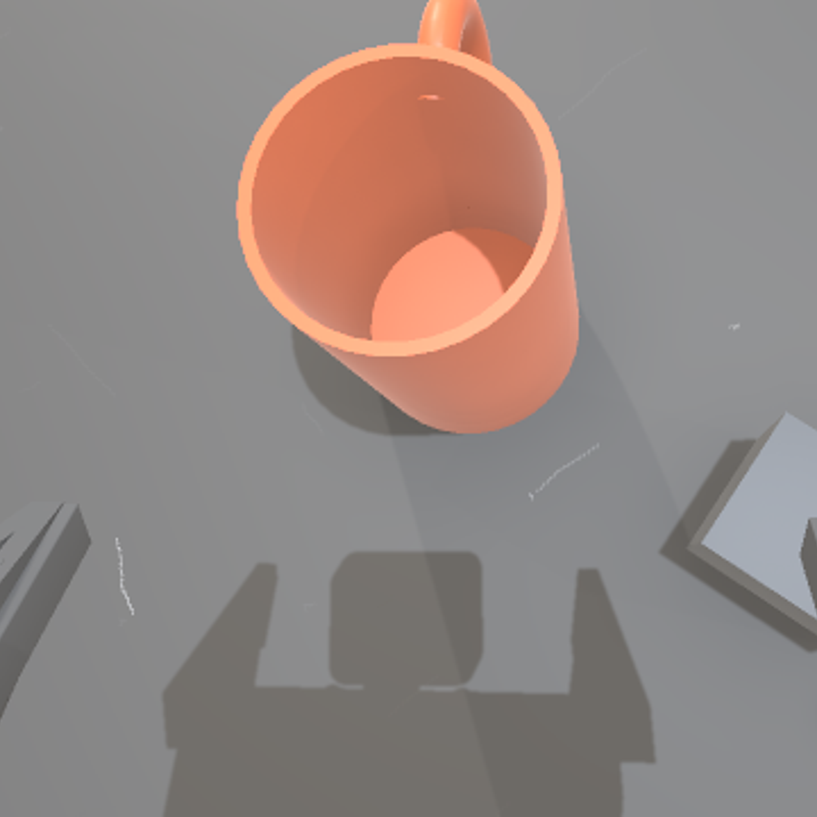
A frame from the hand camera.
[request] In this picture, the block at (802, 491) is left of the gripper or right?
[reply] Pretty sure it's right.
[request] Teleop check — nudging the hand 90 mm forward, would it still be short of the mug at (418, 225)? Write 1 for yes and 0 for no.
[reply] 1
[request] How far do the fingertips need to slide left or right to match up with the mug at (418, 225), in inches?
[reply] Approximately 1.0 in to the left.
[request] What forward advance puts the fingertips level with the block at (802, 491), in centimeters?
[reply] 9.9 cm in the pointing direction.
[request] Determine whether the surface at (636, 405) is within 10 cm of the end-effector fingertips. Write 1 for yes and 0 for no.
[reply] 0
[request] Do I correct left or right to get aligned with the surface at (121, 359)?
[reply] The surface at (121, 359)? left.
